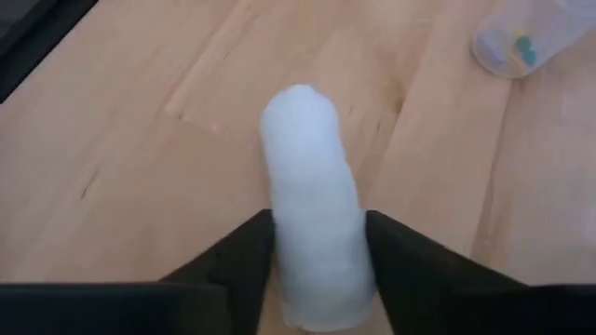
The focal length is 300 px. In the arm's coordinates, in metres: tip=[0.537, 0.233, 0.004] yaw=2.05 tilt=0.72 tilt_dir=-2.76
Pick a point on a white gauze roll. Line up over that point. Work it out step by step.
White gauze roll: pixel (313, 214)
Spot straight below the gripper: (324, 220)
Gap right in the image ≈ -0.006 m
Gap up in the image ≈ 0.000 m
Image right, in the arm's axes = (cos(yaw), sin(yaw)) = (cos(2.05), sin(2.05)) = (-0.461, 0.887)
Image up, in the arm's axes = (-sin(yaw), cos(yaw)) = (-0.887, -0.461)
Move = gap right · image right + gap up · image up = -0.006 · (-0.461, 0.887) + 0.000 · (-0.887, -0.461) = (0.003, -0.005) m
Goal = tip + move = (0.537, 0.233) + (0.003, -0.005) = (0.540, 0.228) m
Distance to move = √(0.003² + (-0.005)²) = 0.006 m
Lined up before the move (within 0.02 m)? 0.006 < 0.02, so yes
